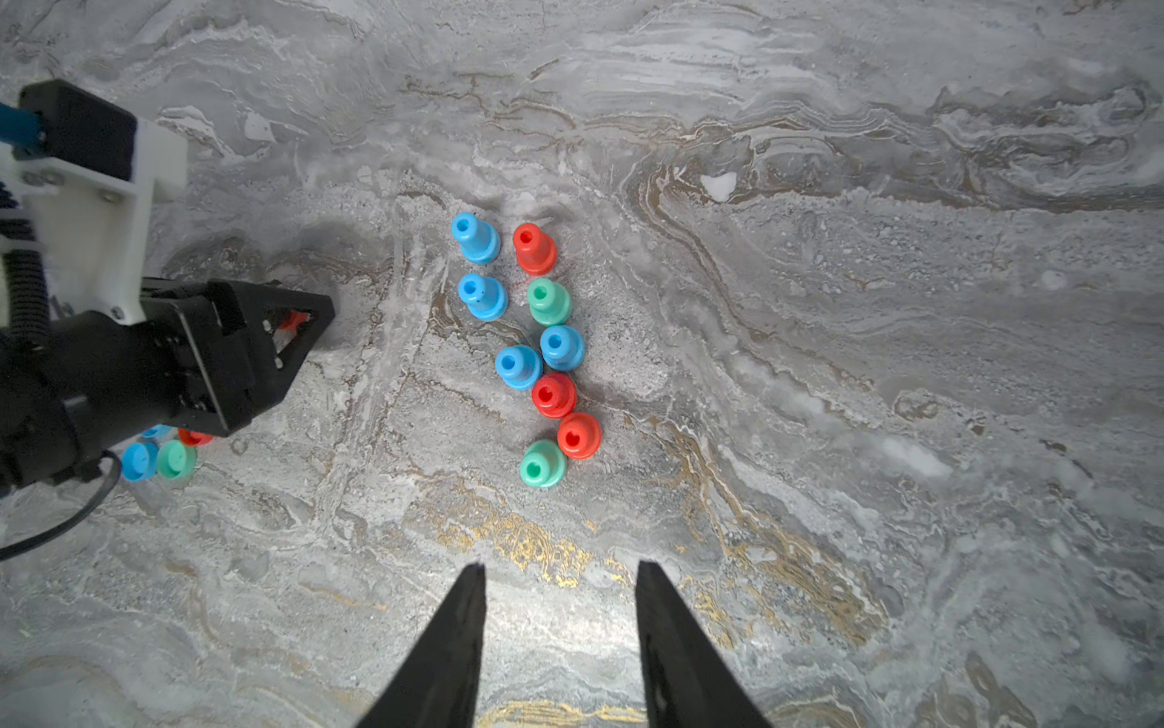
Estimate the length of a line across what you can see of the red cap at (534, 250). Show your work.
True span ≈ 3.3 cm
Endpoints: (514, 231), (552, 268)
Span in pixels = sqrt((552 - 514)^2 + (268 - 231)^2) = 53 px
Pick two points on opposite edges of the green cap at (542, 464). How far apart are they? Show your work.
True span ≈ 2.7 cm
Endpoints: (542, 440), (542, 487)
Span in pixels = 487 - 440 = 47 px
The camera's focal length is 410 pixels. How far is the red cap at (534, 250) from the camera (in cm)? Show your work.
Distance = focal length * true span / span in pixels = 410 * 3.3 / 53 = 25.5 cm
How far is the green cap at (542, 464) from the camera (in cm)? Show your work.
Distance = focal length * true span / span in pixels = 410 * 2.7 / 47 = 23.6 cm
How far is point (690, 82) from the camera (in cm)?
27.1
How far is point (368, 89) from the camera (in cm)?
31.4
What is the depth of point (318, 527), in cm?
27.7
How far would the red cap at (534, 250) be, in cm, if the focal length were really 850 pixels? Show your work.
Distance = focal length * true span / span in pixels = 850 * 3.3 / 53 = 52.9 cm
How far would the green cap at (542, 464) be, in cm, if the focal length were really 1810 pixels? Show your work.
Distance = focal length * true span / span in pixels = 1810 * 2.7 / 47 = 104.0 cm
